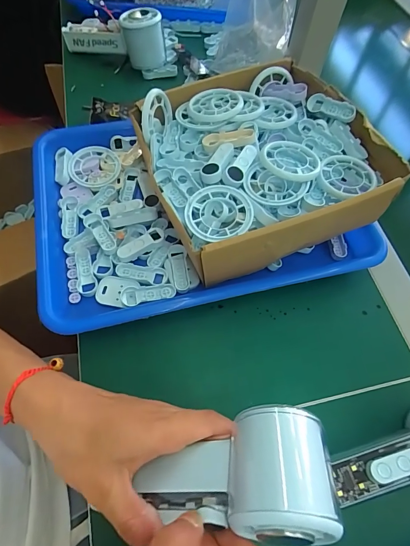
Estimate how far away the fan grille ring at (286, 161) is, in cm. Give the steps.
Opposite edges: (259, 152), (319, 171)
True span ≈ 5.9 cm
Span in the image = √((319 − 259)² + (171 − 152)²) = 63 px
Focal length ≈ 330 px
Depth = focal length × true span ÷ span in the image = 330 × 5.9 ÷ 63 = 30.9 cm
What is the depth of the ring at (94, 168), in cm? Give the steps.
Opposite edges: (68, 168), (121, 168)
True span ≈ 6.1 cm
Span in the image = 121 − 68 = 53 px
Depth = focal length × true span ÷ span in the image = 330 × 6.1 ÷ 53 = 38.0 cm
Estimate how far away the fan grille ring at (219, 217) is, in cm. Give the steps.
Opposite edges: (184, 213), (254, 213)
True span ≈ 6.0 cm
Span in the image = 254 − 184 = 70 px
Depth = focal length × true span ÷ span in the image = 330 × 6.0 ÷ 70 = 28.3 cm
